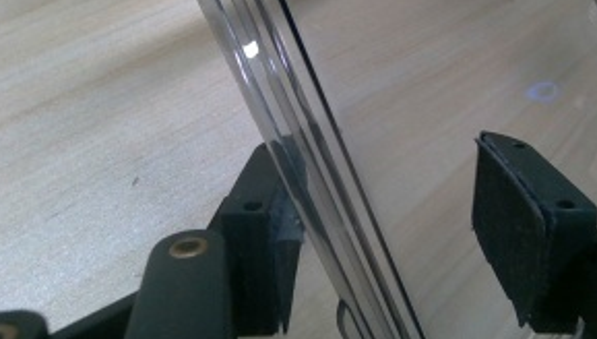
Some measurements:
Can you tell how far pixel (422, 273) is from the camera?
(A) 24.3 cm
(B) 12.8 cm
B
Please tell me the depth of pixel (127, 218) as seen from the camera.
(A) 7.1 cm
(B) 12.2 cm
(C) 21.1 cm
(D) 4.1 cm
B
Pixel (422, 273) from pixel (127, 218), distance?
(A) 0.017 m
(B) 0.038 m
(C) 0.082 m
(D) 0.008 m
C
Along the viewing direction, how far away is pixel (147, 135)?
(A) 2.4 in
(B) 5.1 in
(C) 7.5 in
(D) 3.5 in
B
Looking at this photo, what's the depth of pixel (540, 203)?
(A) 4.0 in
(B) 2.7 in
B
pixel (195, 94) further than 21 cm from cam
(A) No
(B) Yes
A
